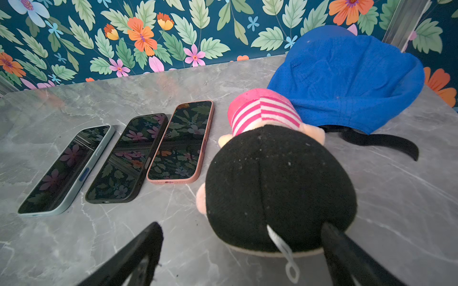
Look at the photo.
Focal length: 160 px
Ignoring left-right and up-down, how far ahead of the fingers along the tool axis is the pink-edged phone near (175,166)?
Depth-wise, along the approach, the pink-edged phone near (175,166) lies in front of the fingers by 12.1 cm.

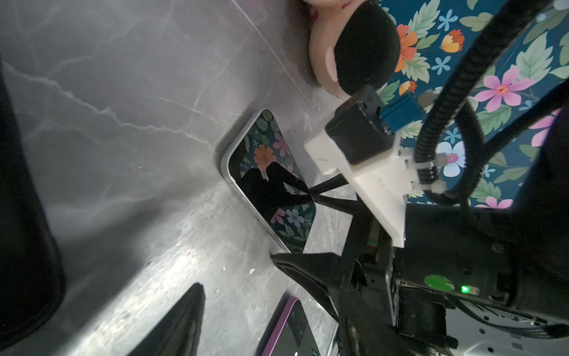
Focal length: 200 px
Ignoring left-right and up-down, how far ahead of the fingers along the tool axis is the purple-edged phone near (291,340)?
Depth-wise, along the approach, the purple-edged phone near (291,340) lies in front of the fingers by 5.2 cm.

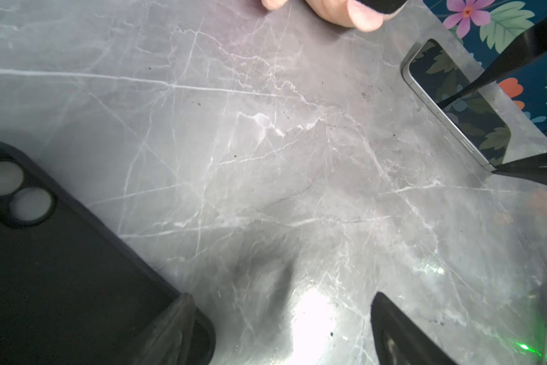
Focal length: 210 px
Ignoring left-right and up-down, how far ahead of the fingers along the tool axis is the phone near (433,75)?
Depth-wise, along the approach, the phone near (433,75) lies in front of the fingers by 18.6 cm.

